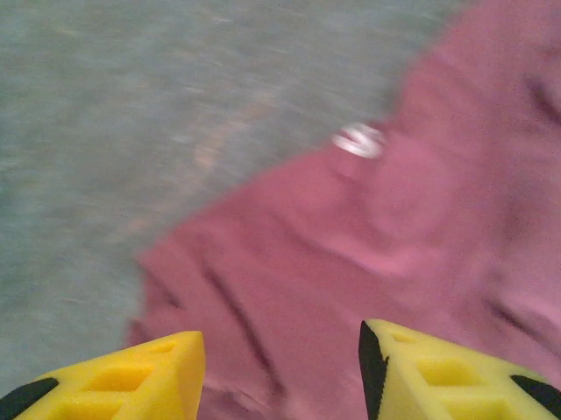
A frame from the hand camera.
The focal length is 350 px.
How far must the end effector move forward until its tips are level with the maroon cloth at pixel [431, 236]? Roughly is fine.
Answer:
about 16 centimeters
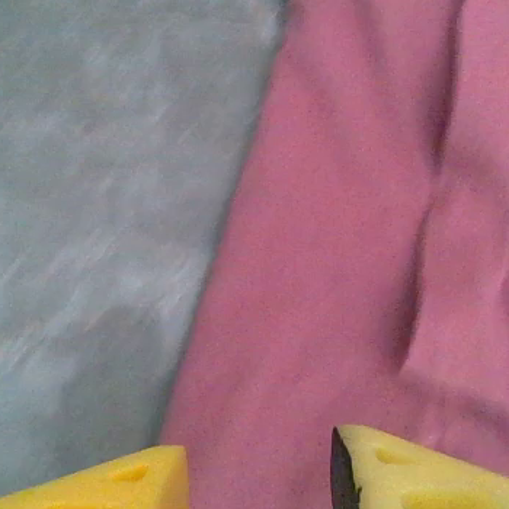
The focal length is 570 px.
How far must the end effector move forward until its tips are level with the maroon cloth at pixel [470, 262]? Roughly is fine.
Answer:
about 13 centimeters
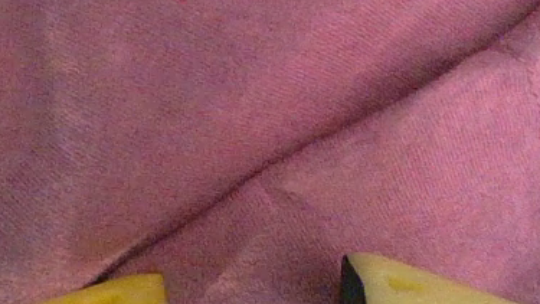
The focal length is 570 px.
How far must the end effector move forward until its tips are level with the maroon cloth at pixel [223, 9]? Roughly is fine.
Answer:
about 2 centimeters
